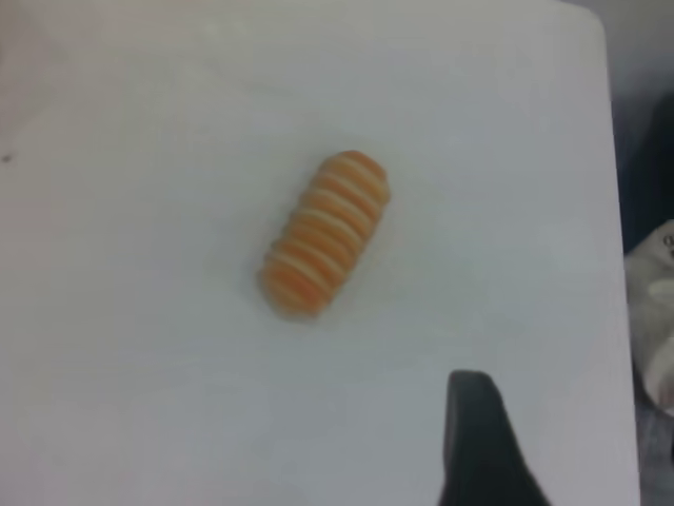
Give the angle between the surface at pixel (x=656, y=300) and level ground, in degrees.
38°
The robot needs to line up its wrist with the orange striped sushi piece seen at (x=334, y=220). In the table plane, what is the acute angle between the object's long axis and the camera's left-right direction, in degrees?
63°
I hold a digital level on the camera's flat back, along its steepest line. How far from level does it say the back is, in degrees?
27°
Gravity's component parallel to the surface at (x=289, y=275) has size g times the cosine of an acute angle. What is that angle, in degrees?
73°
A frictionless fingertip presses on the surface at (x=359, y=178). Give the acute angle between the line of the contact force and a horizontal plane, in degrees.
81°
